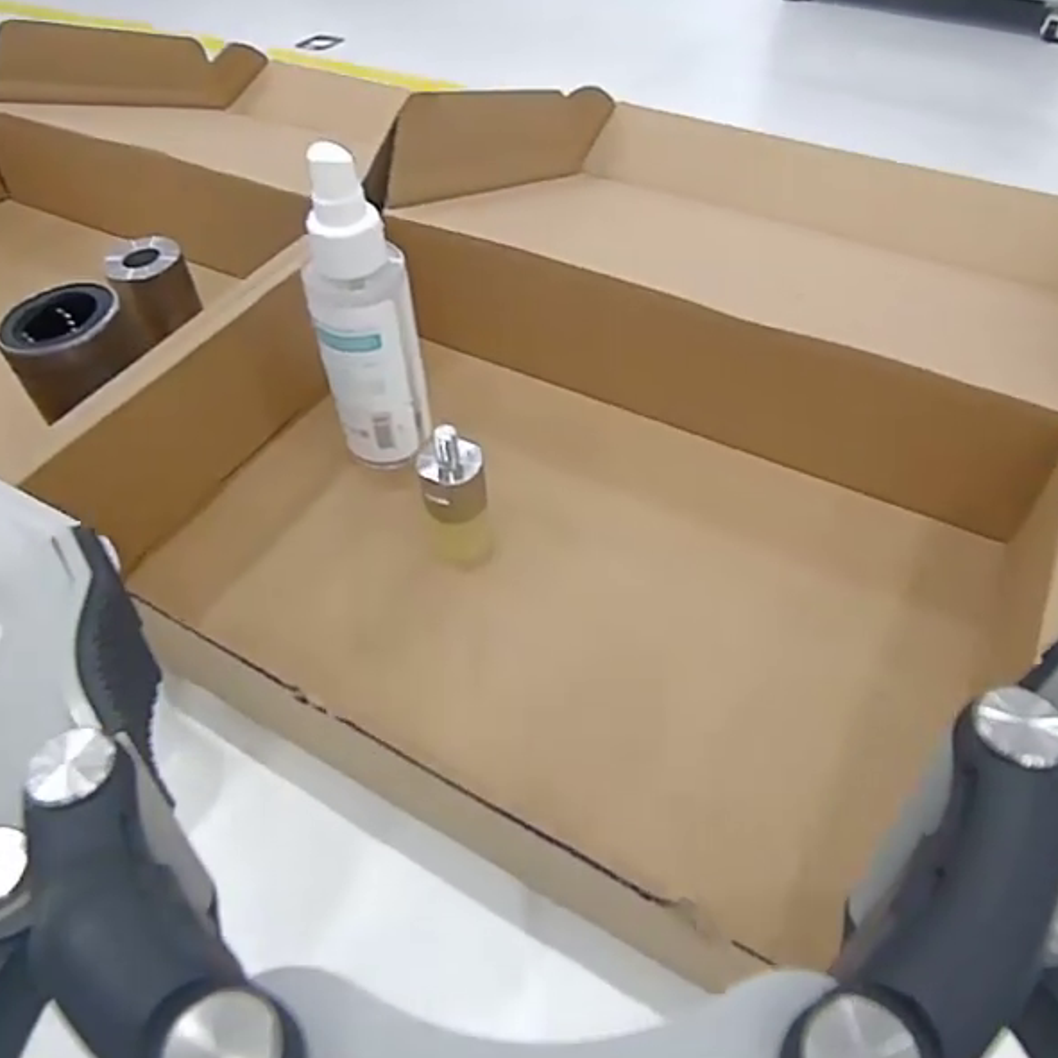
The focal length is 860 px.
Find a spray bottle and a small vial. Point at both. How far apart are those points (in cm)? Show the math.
Spray bottle: pixel (358, 312), depth ~ 32.4 cm
Small vial: pixel (453, 502), depth ~ 32.7 cm
Gap in the image plane ~ 8.0 cm
Depth gap = 32.7 - 32.4 = 0.3 cm
Distance = sqrt(gap in the image plane**2 + depth gap**2) = sqrt(8.0**2 + 0.3**2) = 8.0 cm
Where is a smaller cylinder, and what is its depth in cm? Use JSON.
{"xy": [151, 274], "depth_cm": 36.9}
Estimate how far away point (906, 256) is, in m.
0.492
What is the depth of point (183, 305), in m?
0.389
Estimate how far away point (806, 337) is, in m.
0.335
